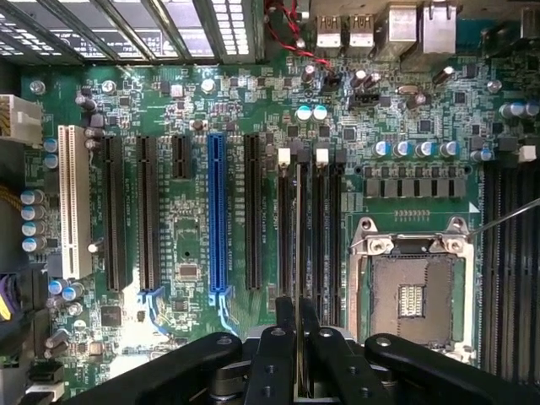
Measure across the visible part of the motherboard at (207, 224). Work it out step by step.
Physical span ≈ 26.6 cm
Edges: (41, 232), (482, 211)
Apparent span = √((482 - 41)² + (232 - 211)²) = 441 px
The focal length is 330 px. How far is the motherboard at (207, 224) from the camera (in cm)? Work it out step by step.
Depth = focal length × physical span / apparent span = 330 × 26.6 / 441 = 19.9 cm
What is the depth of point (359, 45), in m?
0.18
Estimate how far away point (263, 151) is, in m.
0.20
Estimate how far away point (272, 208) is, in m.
0.20
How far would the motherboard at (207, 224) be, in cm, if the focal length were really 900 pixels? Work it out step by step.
Depth = focal length × physical span / apparent span = 900 × 26.6 / 441 = 54.3 cm
